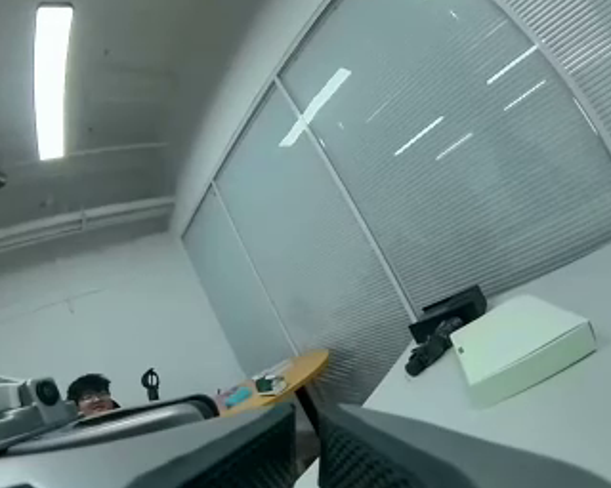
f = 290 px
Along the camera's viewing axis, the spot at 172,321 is 2.61m out.
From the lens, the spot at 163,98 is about 2.47m away.
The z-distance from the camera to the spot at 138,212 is 2.59m.
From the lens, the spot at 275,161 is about 1.74m away.
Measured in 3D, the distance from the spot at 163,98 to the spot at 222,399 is 2.65m.
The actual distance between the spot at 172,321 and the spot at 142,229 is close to 1.03m.
